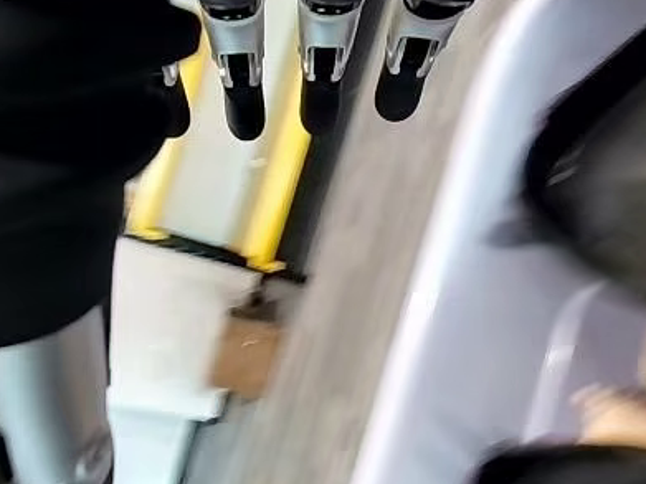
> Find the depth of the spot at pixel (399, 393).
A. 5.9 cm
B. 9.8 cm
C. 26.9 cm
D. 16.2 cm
C. 26.9 cm
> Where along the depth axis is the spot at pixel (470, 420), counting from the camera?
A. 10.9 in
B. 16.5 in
A. 10.9 in
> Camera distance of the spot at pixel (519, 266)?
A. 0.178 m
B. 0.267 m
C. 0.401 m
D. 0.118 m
B. 0.267 m
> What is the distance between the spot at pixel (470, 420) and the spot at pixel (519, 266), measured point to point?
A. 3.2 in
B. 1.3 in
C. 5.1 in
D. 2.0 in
A. 3.2 in
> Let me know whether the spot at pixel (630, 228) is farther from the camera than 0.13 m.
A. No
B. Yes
B. Yes
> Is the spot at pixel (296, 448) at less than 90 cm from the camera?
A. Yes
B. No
B. No
